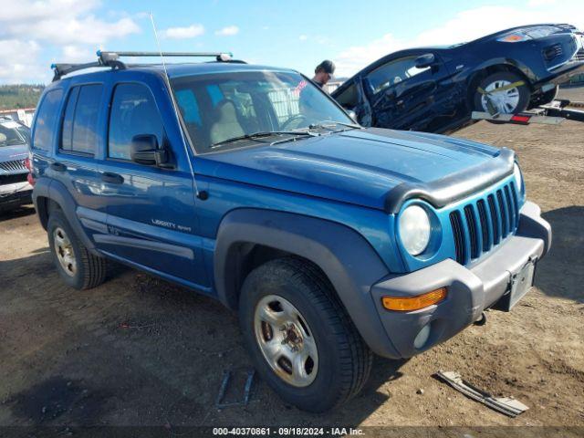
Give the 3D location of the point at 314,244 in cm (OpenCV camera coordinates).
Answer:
(11, 12, 244)

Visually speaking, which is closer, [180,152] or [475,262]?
[475,262]

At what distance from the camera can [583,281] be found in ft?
14.0

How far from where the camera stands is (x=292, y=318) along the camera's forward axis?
2.71 meters

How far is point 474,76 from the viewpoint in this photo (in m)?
6.60

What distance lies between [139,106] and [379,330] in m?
2.40

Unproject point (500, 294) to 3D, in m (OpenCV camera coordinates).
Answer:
(1.10, 0.40, 2.62)

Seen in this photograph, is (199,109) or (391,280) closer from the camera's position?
(391,280)

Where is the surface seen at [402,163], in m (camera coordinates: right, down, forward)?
(0.63, -0.31, 2.79)

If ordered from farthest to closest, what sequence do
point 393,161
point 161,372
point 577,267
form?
point 577,267, point 161,372, point 393,161

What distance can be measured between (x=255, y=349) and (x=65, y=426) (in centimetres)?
119

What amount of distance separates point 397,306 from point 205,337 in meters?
1.99

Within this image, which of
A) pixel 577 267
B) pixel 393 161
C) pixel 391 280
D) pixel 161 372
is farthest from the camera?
pixel 577 267

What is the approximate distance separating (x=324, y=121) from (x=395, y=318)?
6.60 feet

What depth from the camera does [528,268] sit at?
290 centimetres

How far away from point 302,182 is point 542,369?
6.48ft

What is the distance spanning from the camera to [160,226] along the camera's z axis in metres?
3.45

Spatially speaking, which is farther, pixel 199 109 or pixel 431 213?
pixel 199 109

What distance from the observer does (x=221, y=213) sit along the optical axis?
2.96m

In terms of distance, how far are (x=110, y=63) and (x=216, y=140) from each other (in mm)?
1415

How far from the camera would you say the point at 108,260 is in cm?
479

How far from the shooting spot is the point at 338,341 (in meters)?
2.48

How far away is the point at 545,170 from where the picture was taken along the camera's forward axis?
325 inches
